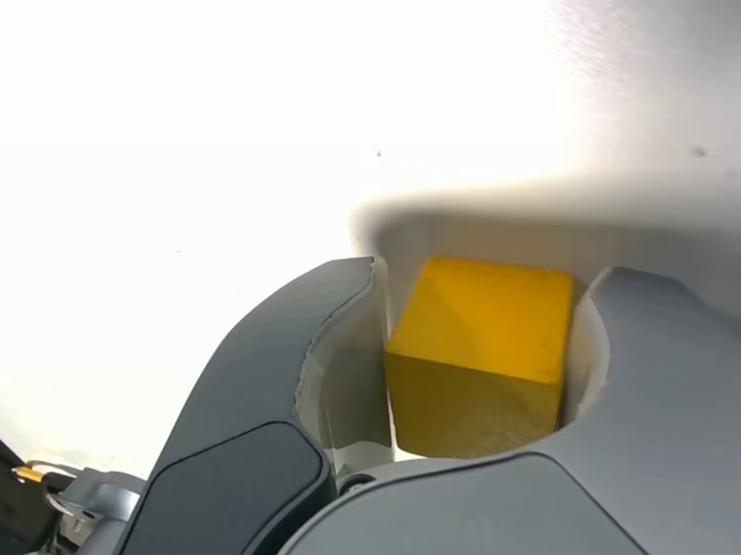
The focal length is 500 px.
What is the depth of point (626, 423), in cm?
6.4
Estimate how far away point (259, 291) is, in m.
0.182
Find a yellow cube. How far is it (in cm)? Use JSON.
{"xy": [476, 351], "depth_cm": 10.9}
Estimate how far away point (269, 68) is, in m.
0.124
